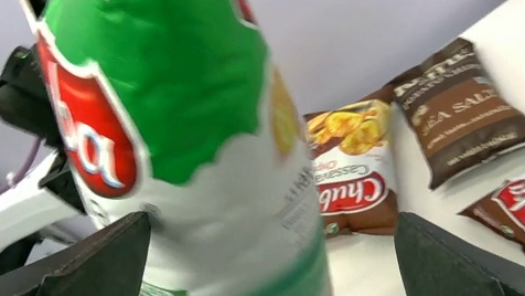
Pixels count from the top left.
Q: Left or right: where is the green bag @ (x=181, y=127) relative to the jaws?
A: Left.
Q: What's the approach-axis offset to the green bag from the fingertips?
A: 1.3 centimetres.
